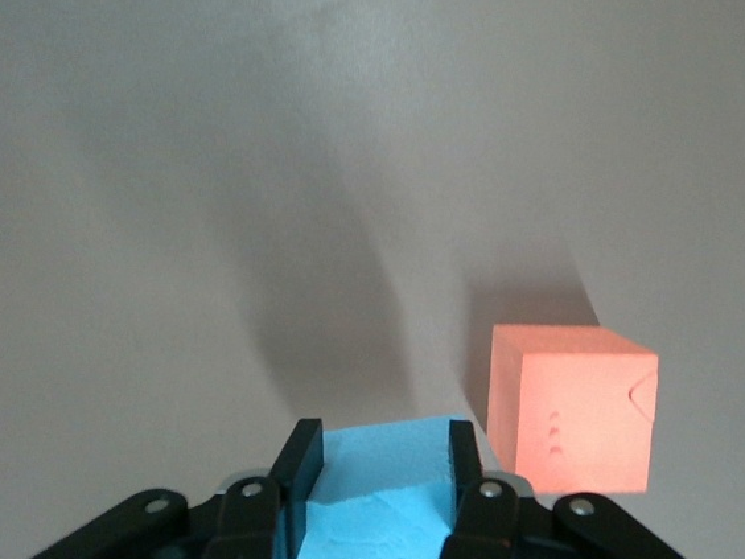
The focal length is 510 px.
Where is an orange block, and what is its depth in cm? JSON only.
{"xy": [572, 390], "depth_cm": 21.7}
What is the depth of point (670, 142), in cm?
26.8
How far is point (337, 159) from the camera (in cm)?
25.8
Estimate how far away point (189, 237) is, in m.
0.26
